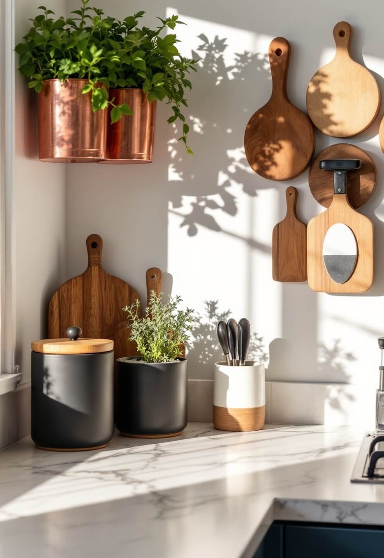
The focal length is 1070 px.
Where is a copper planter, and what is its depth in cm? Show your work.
Pixel: (70, 124)
Edges: (54, 79), (82, 162)
Span in pixels = √((82 - 54)² + (162 - 79)²) = 88 px
Physical span ≈ 15.6 cm
Distance = focal length · physical span / span in pixels = 1070 · 15.6 / 88 = 189.7 cm
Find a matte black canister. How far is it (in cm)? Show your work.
Pixel: (72, 392)
Edges: (70, 450), (74, 328)
Span in pixels = √((74 - 70)² + (450 - 328)²) = 122 px
Physical span ≈ 21.1 cm
Distance = focal length · physical span / span in pixels = 1070 · 21.1 / 122 = 185.1 cm
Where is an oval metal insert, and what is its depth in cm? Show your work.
Pixel: (340, 252)
Edges: (339, 223), (340, 283)
Span in pixels = √((340 - 339)² + (283 - 223)²) = 60 px
Physical span ≈ 11.3 cm
Distance = focal length · physical span / span in pixels = 1070 · 11.3 / 60 = 201.5 cm
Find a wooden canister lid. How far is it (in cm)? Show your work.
Pixel: (72, 346)
Edges: (31, 346), (112, 345)
Span in pixels = √((112 - 31)² + (346 - 345)²) = 81 px
Physical span ≈ 13.9 cm
Distance = focal length · physical span / span in pixels = 1070 · 13.9 / 81 = 183.6 cm
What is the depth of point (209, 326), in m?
2.101
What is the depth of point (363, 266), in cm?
199.2
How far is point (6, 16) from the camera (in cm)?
187.4
